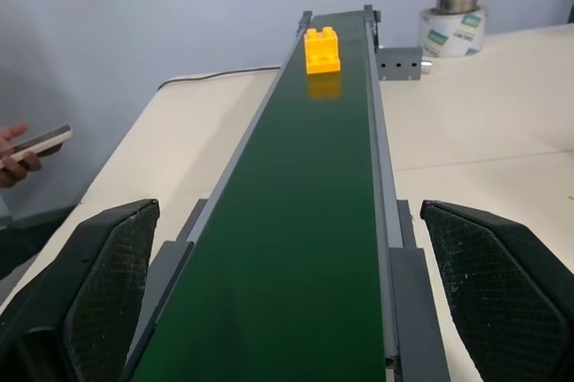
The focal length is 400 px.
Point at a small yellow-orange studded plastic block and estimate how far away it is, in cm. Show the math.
Location: (321, 44)
Endpoints: (304, 51), (337, 48)
Size in the image = sqrt((337 - 304)^2 + (51 - 48)^2) = 33 px
Real size: about 2.9 cm
Distance = focal length * real size / size in the image = 400 * 2.9 / 33 = 35.2 cm
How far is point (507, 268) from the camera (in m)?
0.070
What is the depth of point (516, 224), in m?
0.077
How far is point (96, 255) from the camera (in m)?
0.069
